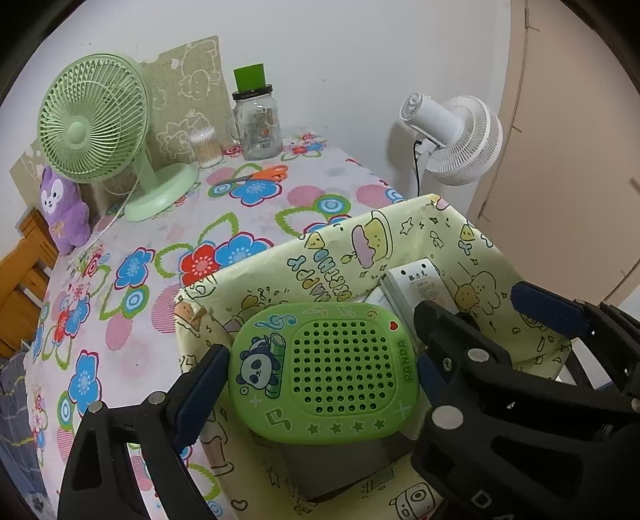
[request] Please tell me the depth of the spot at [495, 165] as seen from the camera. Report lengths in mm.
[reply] 838 mm
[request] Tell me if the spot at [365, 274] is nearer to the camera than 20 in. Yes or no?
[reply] yes
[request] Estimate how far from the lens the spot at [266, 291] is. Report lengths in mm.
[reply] 151 mm
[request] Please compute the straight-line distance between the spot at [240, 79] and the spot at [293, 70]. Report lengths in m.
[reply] 0.194 m
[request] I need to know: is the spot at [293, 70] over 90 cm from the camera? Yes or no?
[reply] no
